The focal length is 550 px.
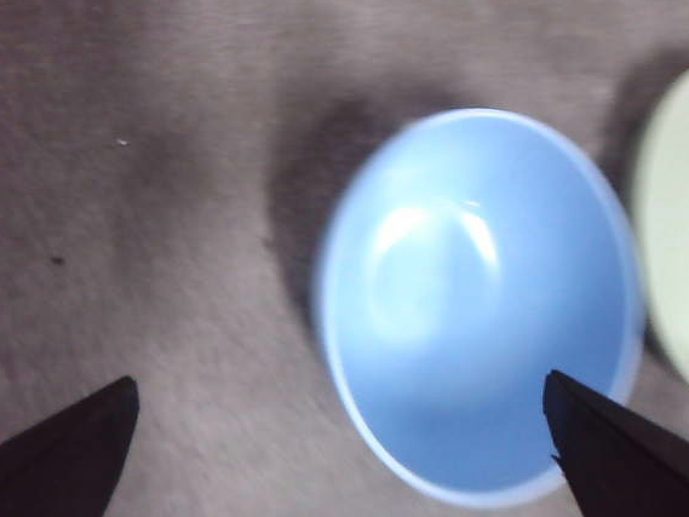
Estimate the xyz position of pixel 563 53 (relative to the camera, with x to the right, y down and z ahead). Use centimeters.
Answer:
(11.2, -10.5, 28.4)

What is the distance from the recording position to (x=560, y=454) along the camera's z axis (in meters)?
0.114

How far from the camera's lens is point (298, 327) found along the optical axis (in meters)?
0.224

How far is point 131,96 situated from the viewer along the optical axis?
0.201 meters

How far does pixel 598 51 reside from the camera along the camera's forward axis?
0.964 ft

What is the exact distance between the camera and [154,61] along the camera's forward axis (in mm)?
204

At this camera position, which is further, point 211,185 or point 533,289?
point 533,289

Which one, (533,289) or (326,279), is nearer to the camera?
(326,279)

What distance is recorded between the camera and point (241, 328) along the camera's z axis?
21.4 cm

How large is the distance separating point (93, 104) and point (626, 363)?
231 millimetres

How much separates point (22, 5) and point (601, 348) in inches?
10.10

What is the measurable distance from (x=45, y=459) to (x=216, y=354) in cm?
12.0

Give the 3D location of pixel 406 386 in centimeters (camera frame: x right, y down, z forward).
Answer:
(2.6, 5.3, 22.8)

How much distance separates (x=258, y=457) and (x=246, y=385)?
28mm

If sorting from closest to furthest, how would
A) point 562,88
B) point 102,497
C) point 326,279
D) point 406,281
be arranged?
point 102,497 → point 326,279 → point 406,281 → point 562,88

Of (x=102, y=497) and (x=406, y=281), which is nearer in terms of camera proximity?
(x=102, y=497)

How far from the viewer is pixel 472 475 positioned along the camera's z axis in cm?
20.0

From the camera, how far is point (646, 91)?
1.005 ft

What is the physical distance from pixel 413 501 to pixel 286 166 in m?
0.155

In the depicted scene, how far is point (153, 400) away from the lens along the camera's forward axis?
0.657 ft

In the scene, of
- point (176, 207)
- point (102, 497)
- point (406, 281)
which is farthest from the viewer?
point (406, 281)

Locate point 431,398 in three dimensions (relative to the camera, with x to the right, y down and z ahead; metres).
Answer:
(0.037, 0.059, 0.231)

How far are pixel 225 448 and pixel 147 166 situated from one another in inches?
4.33
